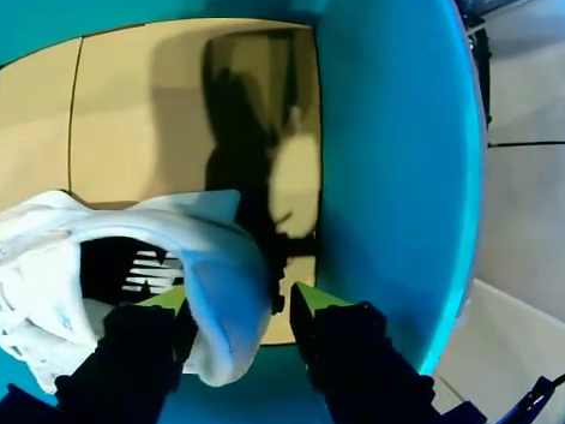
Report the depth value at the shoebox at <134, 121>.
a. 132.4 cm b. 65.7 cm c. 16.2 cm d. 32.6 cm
c
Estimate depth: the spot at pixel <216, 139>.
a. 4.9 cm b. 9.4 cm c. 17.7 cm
c
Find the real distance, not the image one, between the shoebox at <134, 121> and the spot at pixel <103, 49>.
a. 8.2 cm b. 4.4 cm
a
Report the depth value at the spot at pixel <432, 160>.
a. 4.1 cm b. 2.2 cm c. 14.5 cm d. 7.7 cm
d
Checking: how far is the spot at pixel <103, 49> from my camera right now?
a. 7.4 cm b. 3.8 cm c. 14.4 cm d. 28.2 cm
c
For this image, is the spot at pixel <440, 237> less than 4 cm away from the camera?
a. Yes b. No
b
